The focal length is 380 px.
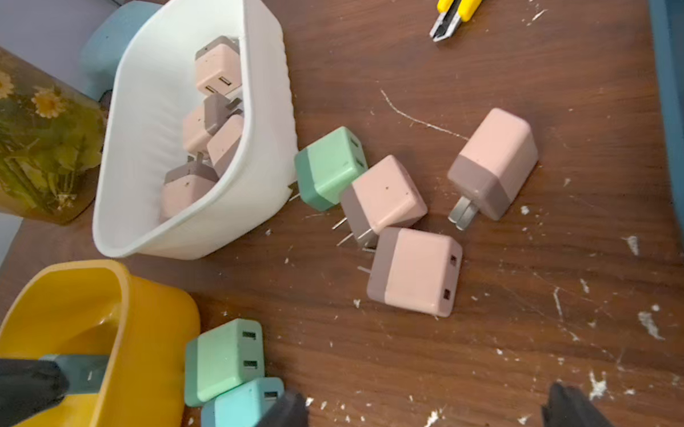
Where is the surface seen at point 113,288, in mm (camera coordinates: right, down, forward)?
(-186, 58, 369)

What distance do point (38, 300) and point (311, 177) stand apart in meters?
0.251

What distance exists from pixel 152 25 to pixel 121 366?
319 millimetres

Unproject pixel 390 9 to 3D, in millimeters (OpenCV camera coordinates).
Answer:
(48, -181, 354)

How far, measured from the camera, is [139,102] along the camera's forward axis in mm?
437

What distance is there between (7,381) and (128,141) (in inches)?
11.42

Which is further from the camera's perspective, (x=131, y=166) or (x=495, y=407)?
(x=131, y=166)

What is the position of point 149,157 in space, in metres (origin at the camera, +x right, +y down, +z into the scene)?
(-0.181, -0.052, 0.415)

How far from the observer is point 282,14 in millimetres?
460

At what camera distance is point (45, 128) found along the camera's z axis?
1.611 ft

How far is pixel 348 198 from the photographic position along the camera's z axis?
0.266m

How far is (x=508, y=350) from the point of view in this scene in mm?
199

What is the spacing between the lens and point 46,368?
163mm

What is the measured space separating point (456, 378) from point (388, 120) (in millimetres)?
186

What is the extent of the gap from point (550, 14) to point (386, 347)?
0.806ft

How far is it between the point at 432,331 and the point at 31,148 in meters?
0.480

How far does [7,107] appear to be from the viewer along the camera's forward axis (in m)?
0.465

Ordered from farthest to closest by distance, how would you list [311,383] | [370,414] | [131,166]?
[131,166]
[311,383]
[370,414]

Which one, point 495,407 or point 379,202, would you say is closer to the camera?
point 495,407

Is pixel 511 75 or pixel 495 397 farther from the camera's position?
pixel 511 75

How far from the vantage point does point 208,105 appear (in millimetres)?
397

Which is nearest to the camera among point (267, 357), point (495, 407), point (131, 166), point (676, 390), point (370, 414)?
point (676, 390)

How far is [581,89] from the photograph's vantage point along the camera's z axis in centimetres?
22.0
